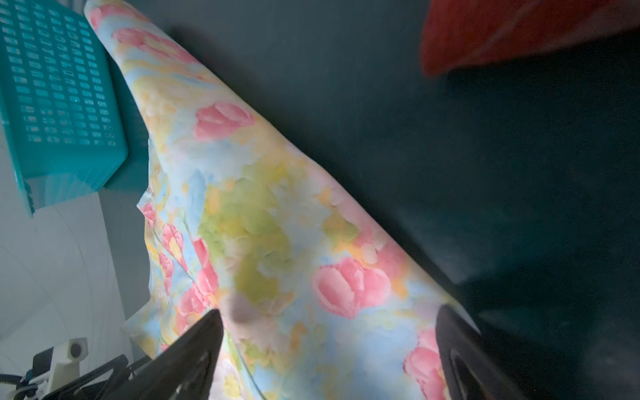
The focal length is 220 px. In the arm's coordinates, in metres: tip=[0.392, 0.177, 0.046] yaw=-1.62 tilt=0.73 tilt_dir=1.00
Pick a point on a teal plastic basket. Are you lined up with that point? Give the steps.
Teal plastic basket: pixel (63, 75)
Where the gripper would land if lowered vertically: (336, 312)
Gap right in the picture ≈ -0.406 m
Gap up in the picture ≈ 0.169 m
Picture right, in the arm's axes = (cos(yaw), sin(yaw)) = (cos(-1.62), sin(-1.62)) = (-0.049, -0.999)
Picture up, in the arm's axes = (-sin(yaw), cos(yaw)) = (0.999, -0.049)
Move = gap right × picture right + gap up × picture up = -0.406 × (-0.049, -0.999) + 0.169 × (0.999, -0.049) = (0.189, 0.397) m
Goal = tip + move = (0.392, 0.177) + (0.189, 0.397) = (0.581, 0.574) m
Length of the move = √(0.189² + 0.397²) = 0.440 m
Lined up (within 0.02 m)? 0.440 ≥ 0.02, so no
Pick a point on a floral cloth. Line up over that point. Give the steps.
Floral cloth: pixel (265, 245)
Where the gripper would land if lowered vertically: (336, 312)
Gap right in the picture ≈ -0.031 m
Gap up in the picture ≈ 0.026 m
Picture right, in the arm's axes = (cos(yaw), sin(yaw)) = (cos(-1.62), sin(-1.62)) = (-0.049, -0.999)
Picture up, in the arm's axes = (-sin(yaw), cos(yaw)) = (0.999, -0.049)
Move = gap right × picture right + gap up × picture up = -0.031 × (-0.049, -0.999) + 0.026 × (0.999, -0.049) = (0.027, 0.030) m
Goal = tip + move = (0.392, 0.177) + (0.027, 0.030) = (0.419, 0.207) m
Length of the move = √(0.027² + 0.030²) = 0.040 m
Lined up before the move (within 0.02 m)? 0.040 ≥ 0.02, so no
